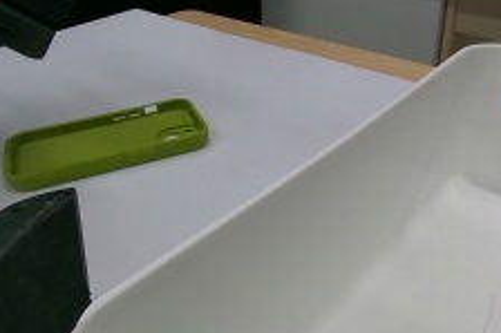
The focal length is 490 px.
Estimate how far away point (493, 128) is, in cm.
29.7
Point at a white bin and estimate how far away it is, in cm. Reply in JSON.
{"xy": [347, 318], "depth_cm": 23.6}
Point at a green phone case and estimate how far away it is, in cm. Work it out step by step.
Location: (61, 153)
Edges: (5, 165), (201, 120)
Span in the image = sqrt((201 - 5)^2 + (165 - 120)^2) = 201 px
True span: about 15.2 cm
Distance = focal length * true span / span in the image = 490 * 15.2 / 201 = 37.1 cm
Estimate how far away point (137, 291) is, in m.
0.137
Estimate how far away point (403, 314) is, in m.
0.237
